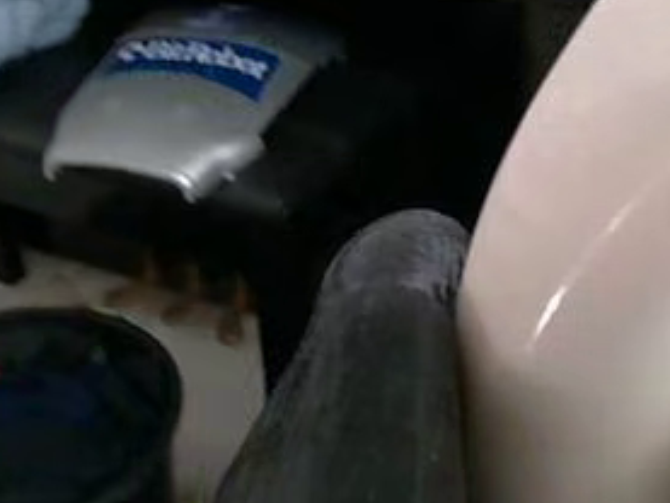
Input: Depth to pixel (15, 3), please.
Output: Pixel (15, 3) sits about 92.7 centimeters away.
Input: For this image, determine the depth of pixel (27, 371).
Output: That's 88.6 centimeters.
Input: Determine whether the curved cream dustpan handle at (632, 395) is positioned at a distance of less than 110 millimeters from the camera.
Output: yes
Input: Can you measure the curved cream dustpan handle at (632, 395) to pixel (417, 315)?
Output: I'd say 1.8 centimeters.
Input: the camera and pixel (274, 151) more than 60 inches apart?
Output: no
